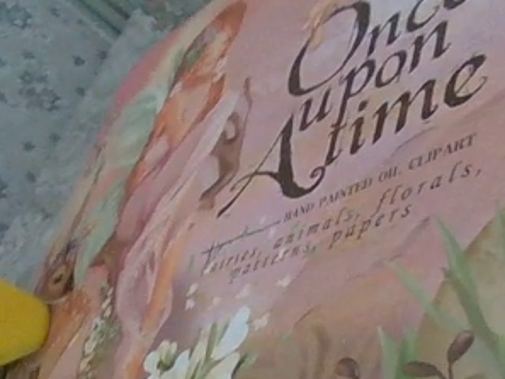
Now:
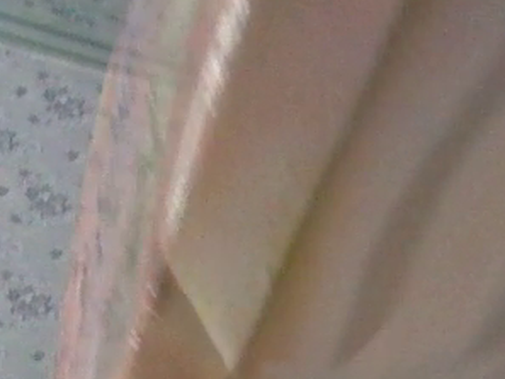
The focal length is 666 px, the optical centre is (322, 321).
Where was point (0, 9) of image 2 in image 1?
out of view
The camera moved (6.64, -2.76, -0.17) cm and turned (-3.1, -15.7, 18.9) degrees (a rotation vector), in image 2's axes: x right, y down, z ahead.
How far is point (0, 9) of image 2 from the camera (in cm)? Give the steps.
In image 1: out of view, so can't triangulate
Estimated depth ≈ 71.3 cm
